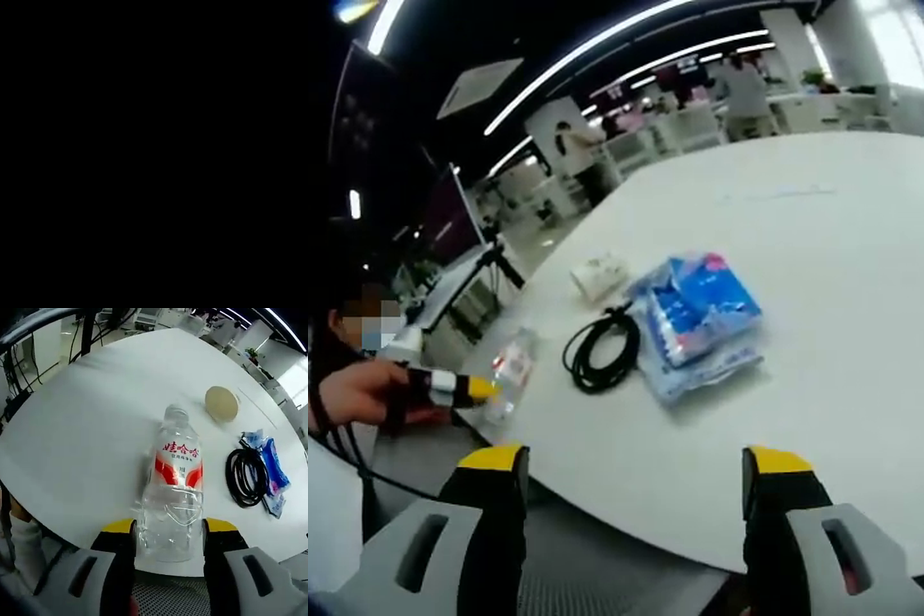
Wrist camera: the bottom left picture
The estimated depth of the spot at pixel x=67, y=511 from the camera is 119 mm.
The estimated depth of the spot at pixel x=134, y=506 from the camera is 146 mm.
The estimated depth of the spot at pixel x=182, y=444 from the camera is 131 mm.
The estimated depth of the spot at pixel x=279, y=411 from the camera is 652 mm.
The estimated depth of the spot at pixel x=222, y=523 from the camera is 86 mm.
